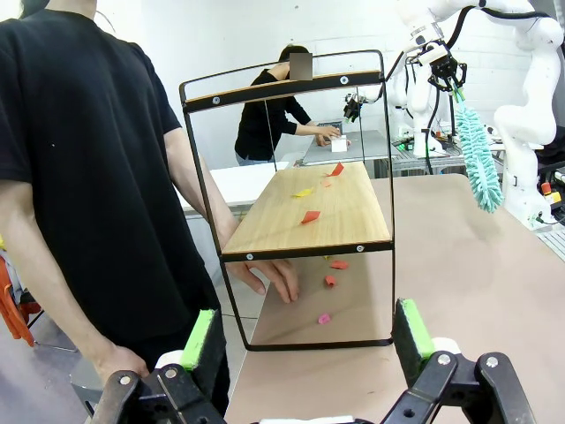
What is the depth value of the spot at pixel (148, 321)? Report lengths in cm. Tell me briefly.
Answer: Close to 46.6 cm.
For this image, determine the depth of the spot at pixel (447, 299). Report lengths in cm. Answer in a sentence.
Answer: That's 45.5 cm.
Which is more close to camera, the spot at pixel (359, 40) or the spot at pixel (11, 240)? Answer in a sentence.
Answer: The spot at pixel (11, 240) is the nearer one.
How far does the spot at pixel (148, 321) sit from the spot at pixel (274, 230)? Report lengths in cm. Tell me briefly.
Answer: About 26.2 cm.
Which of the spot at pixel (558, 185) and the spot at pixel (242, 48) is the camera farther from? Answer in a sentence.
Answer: The spot at pixel (242, 48) lies farther out.
